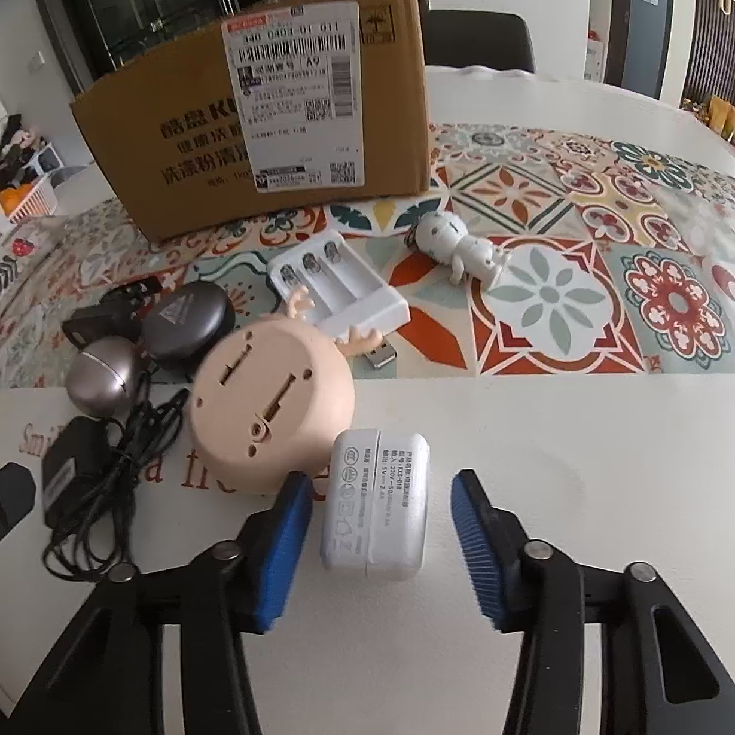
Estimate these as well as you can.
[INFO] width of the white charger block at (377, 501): 2.8 centimeters.
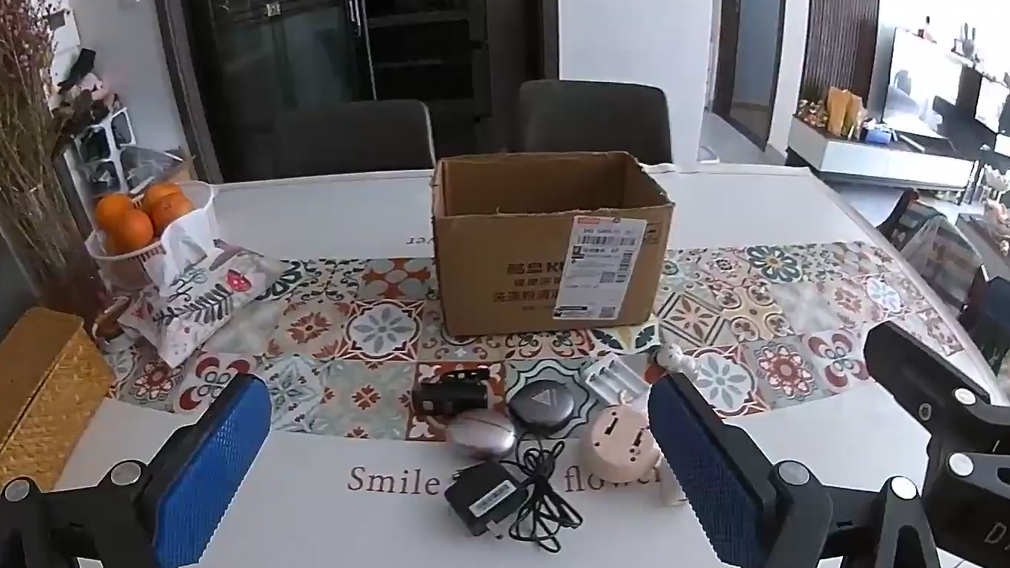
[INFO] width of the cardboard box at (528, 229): 23.5 centimeters.
